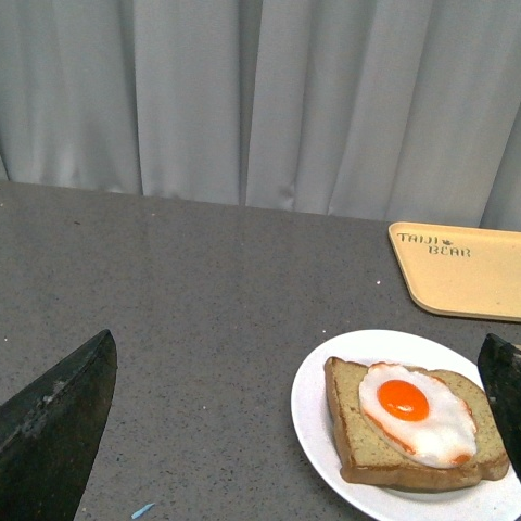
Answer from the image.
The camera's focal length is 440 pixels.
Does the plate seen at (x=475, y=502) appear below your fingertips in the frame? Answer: Yes.
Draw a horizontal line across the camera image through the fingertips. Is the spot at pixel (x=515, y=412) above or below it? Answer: The spot at pixel (x=515, y=412) appears below the fingertips in the camera image.
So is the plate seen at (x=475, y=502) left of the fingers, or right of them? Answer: Right, judging by the image.
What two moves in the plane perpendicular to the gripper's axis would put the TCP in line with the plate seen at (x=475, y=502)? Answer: You'd move 15.2 centimetres to the right and 24.0 centimetres down.
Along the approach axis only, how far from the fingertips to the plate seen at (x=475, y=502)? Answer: Estimated 10.7 centimetres.
